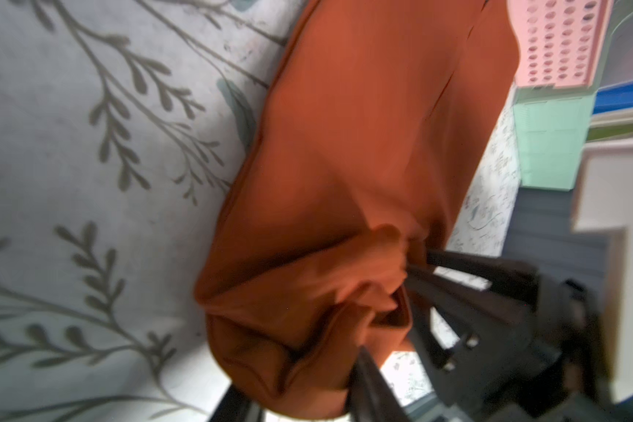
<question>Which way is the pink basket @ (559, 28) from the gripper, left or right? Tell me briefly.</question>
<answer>Right, no doubt.</answer>
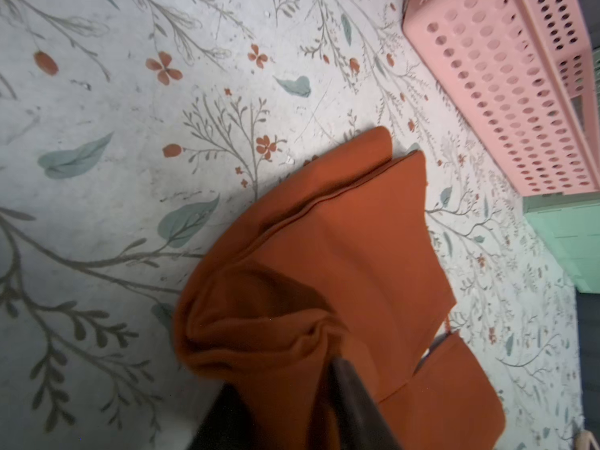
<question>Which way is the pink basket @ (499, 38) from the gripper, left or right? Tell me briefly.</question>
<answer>Right, no doubt.</answer>
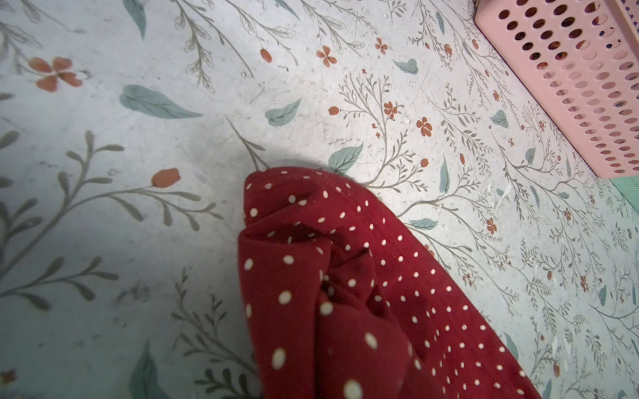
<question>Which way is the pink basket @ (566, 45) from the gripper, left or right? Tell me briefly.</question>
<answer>Right, no doubt.</answer>
